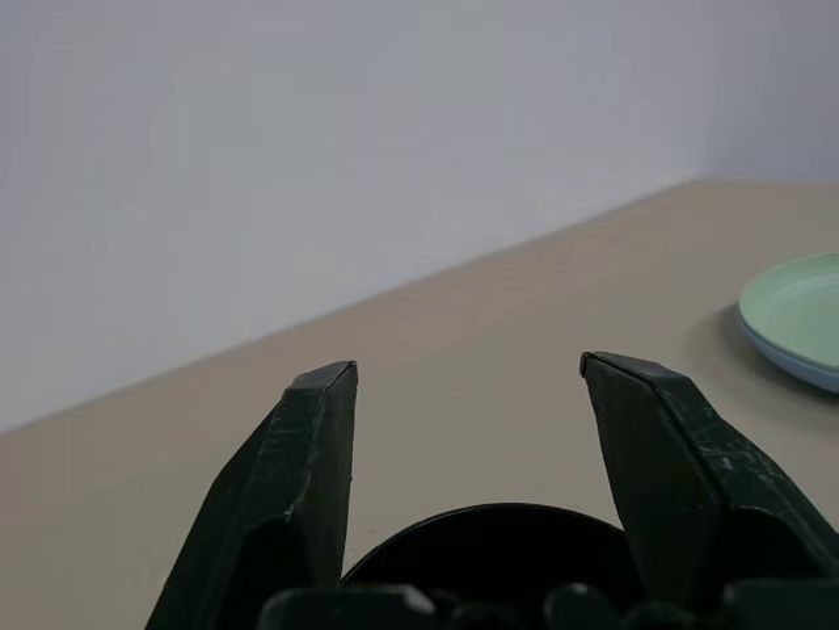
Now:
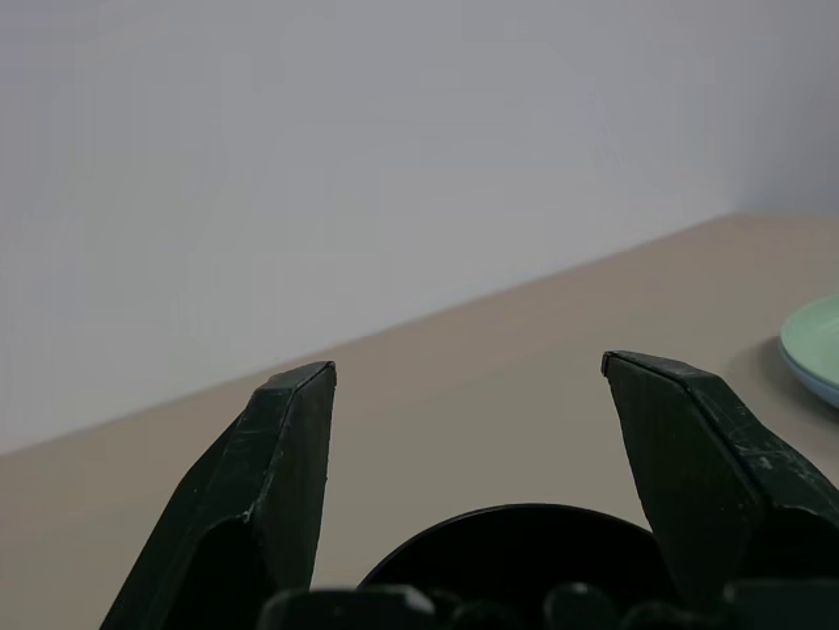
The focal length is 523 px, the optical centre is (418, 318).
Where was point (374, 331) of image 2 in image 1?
[336, 304]
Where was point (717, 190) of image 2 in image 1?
[677, 155]
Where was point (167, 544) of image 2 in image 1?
on the gripper
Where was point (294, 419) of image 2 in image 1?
on the gripper
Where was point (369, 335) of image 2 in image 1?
[330, 309]
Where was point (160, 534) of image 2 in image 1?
on the gripper
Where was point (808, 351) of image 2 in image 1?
[764, 318]
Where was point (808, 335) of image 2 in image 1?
[764, 302]
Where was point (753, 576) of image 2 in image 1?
on the gripper
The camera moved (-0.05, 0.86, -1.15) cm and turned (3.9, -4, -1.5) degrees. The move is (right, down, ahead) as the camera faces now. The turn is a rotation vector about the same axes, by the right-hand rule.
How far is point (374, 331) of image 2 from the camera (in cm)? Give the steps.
Match in image 1: (336, 304)
Lens distortion: small
Without the rotation = (336, 304) rotated by (-3.9, 4, 1.5) degrees = (373, 338)
Disparity in y = 338 - 331 = 7 px, too small to triangulate
Depth: about 64.4 cm
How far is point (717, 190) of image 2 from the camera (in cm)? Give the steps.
Match in image 1: (677, 155)
Lens distortion: small
Without the rotation = (677, 155) rotated by (-3.9, 4, 1.5) degrees = (723, 195)
Disparity in x = 723 - 717 = 6 px, too small to triangulate
Depth: about 79.8 cm
